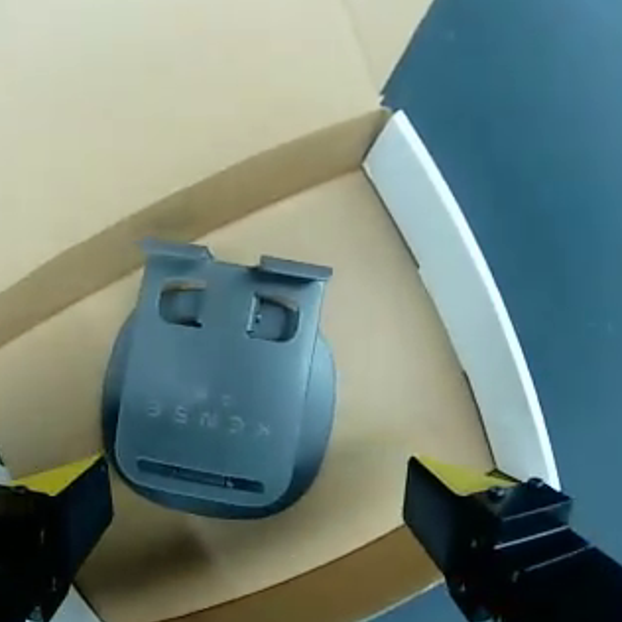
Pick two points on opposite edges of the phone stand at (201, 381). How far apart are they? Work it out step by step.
Physical size ≈ 8.6 cm
Edges: (107, 367), (333, 401)
Size in the image = √((333 - 107)² + (401 - 367)²) = 229 px
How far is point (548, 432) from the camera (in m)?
0.15
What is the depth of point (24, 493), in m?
0.07
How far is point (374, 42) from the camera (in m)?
0.10
